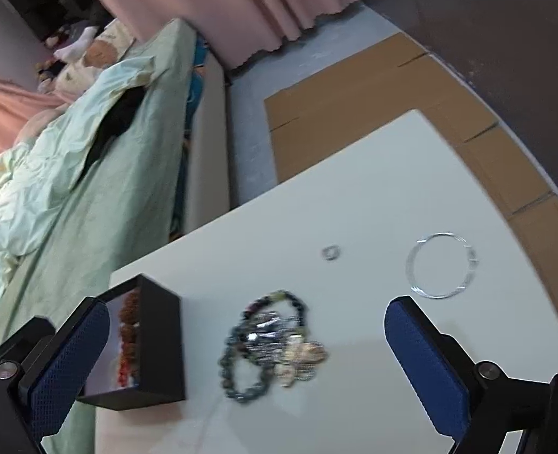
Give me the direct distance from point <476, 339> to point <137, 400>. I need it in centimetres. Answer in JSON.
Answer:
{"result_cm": 28}
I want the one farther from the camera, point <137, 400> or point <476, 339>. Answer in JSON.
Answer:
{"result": "point <137, 400>"}
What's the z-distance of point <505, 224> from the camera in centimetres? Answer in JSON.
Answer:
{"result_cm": 20}
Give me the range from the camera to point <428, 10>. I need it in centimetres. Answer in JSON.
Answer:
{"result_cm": 77}
